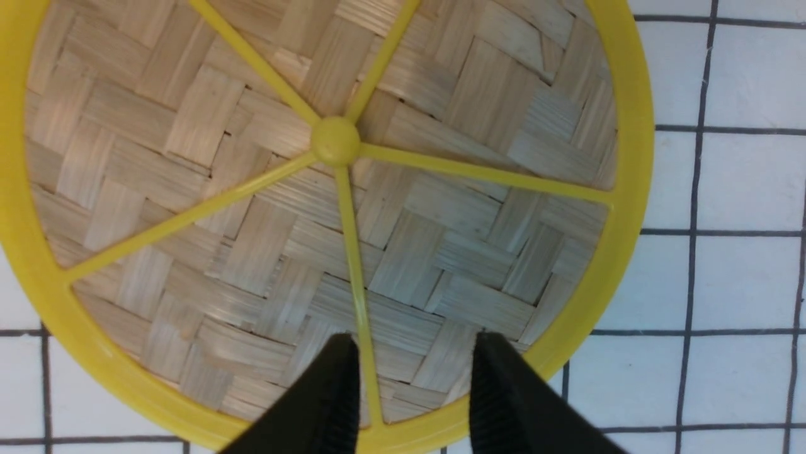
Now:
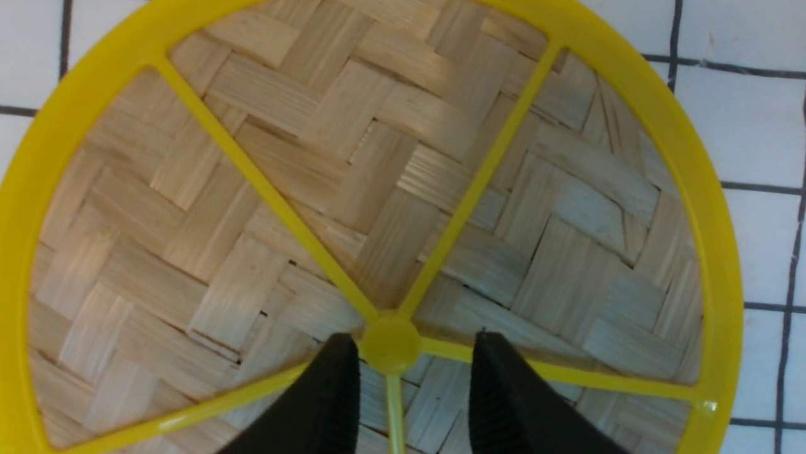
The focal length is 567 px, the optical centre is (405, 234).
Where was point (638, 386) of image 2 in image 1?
[559, 188]
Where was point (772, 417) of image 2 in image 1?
[686, 226]
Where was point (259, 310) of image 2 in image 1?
[223, 130]
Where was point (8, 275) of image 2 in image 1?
[4, 117]
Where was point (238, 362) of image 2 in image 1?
[210, 176]
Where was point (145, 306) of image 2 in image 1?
[125, 134]
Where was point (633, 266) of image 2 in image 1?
[551, 84]
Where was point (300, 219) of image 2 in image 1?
[251, 48]
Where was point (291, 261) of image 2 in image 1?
[247, 86]
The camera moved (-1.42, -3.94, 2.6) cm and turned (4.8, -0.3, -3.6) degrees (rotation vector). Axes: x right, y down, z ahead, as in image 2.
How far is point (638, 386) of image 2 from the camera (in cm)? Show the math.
In image 1: (559, 188)
Lens distortion: small
With the camera's turn undone = (559, 188) rotated by (-4.8, 0.3, 3.6) degrees = (563, 245)
Parallax in y = 245 − 386 = -141 px
Pixels from centre = 245 − 234 = 11 px
Depth = (focal length × move down − pixels from centre × move ahead) ÷ parallax = (567 × (-3.94) − 11 × 2.6) ÷ (-141) = (-2233.98 − 28.6) ÷ (-141) = -2262.58 ÷ (-141) = 16.0 cm
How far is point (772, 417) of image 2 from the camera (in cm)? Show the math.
In image 1: (686, 226)
Lens distortion: small
With the camera's turn undone = (686, 226) rotated by (-4.8, 0.3, 3.6) degrees = (689, 291)
Parallax in y = 291 − 417 = -126 px
Pixels from centre = 291 − 234 = 57 px
Depth = (focal length × move down − pixels from centre × move ahead) ÷ parallax = (567 × (-3.94) − 57 × 2.6) ÷ (-126) = (-2233.98 − 148.2) ÷ (-126) = -2382.18 ÷ (-126) = 18.9 cm
